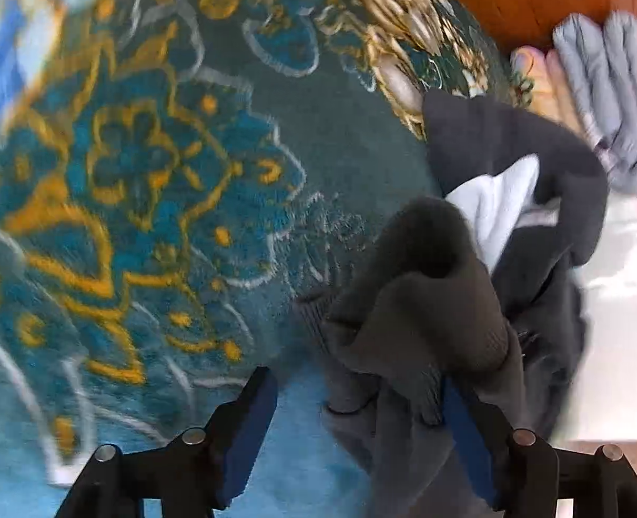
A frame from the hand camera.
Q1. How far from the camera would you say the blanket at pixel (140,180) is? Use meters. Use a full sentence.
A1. The distance from the camera to the blanket at pixel (140,180) is 0.096m.

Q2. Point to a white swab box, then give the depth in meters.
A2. The camera can't see the white swab box from here.

